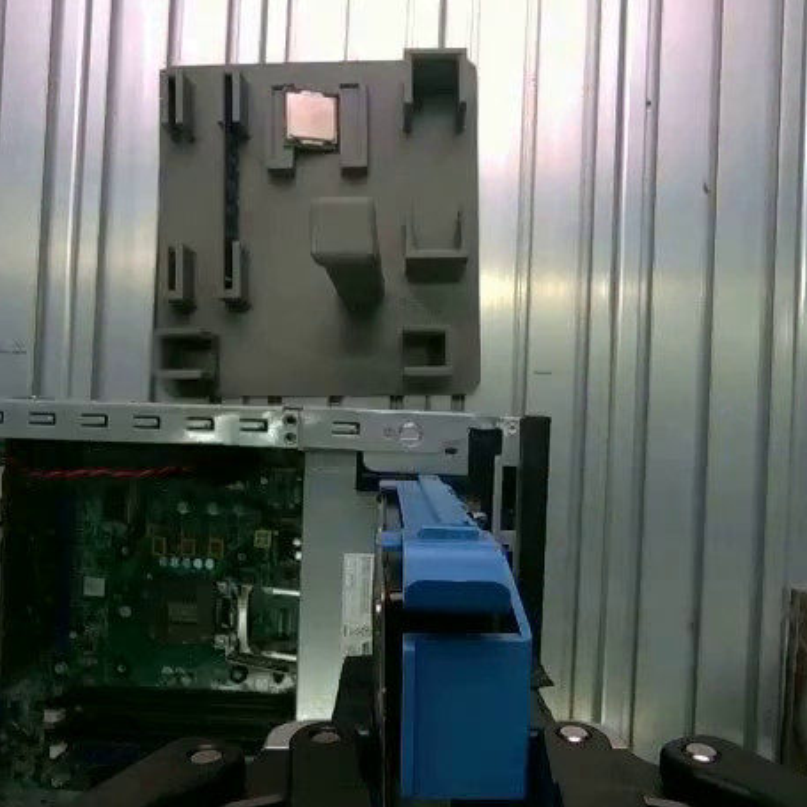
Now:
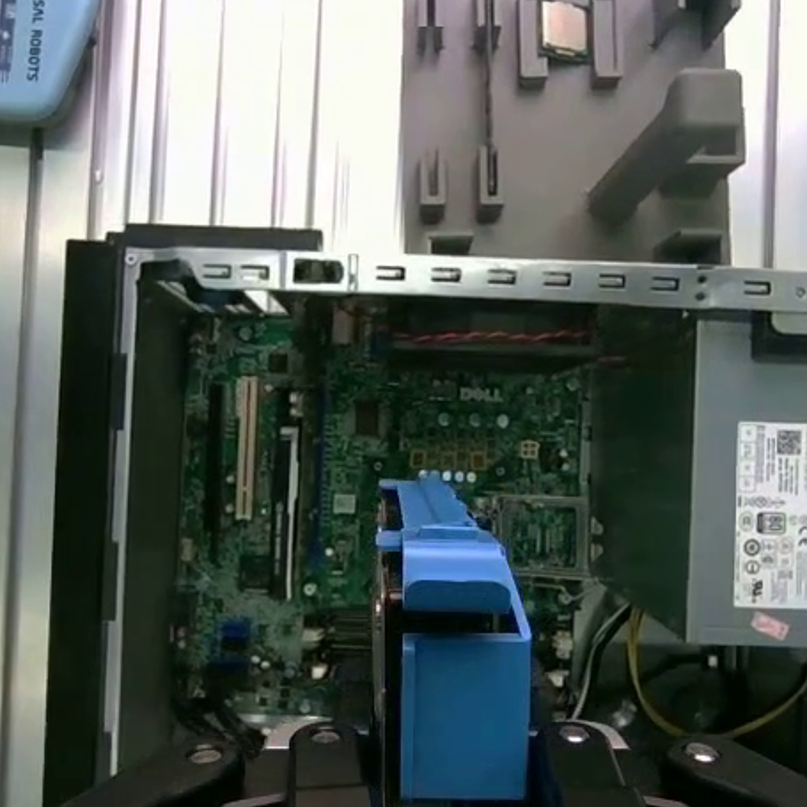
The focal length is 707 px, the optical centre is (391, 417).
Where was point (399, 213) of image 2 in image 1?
[154, 303]
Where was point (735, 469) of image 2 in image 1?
[341, 599]
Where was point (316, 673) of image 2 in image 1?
[54, 752]
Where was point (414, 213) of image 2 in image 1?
[166, 303]
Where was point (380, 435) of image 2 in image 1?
[127, 520]
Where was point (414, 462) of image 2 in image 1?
[155, 549]
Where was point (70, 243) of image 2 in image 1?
out of view
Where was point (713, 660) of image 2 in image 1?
hidden
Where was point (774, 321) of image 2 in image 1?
[364, 460]
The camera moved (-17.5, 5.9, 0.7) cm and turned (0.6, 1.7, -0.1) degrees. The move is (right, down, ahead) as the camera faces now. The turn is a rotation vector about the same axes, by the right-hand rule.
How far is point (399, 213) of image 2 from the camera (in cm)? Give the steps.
Same point in image 1: (154, 303)
Lens distortion: small
Corrected for the turn = (154, 303) rotated by (-0.6, -1.7, 0.1) degrees = (131, 309)
Disparity in x = 131 − 399 = -268 px
Pixels from centre = 131 − 391 = -260 px
Depth = (focal length × move right − pixels from centre × move ahead) / disparity = (707 × (-17.5) − (-260) × 0.7) / (-268) = (-12372.5 − (-182)) / (-268) = -12190.5 / (-268) = 45.5 cm
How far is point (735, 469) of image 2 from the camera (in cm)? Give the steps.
Same point in image 1: (341, 599)
Lens distortion: small
Corrected for the turn = (341, 599) rotated by (-0.6, -1.7, 0.1) degrees = (319, 607)
Disparity in x = 319 − 735 = -416 px
Pixels from centre = 319 − 391 = -72 px
Depth = (focal length × move right − pixels from centre × move ahead) / disparity = (707 × (-17.5) − (-72) × 0.7) / (-416) = (-12372.5 − (-50.4)) / (-416) = -12322.1 / (-416) = 29.6 cm
